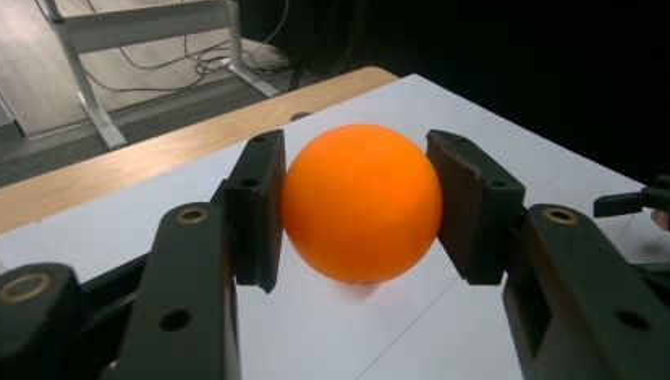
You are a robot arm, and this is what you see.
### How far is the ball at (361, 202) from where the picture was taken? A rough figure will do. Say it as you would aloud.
Nine centimetres.

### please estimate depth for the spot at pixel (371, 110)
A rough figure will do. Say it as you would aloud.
Fifty-five centimetres.

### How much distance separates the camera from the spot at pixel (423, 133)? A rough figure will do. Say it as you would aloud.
Fifty-one centimetres.

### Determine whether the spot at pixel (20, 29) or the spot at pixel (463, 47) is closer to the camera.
The spot at pixel (463, 47).

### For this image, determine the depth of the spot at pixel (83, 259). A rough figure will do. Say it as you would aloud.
Thirty-one centimetres.

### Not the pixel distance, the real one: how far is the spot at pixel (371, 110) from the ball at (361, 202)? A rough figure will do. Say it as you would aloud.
Forty-eight centimetres.

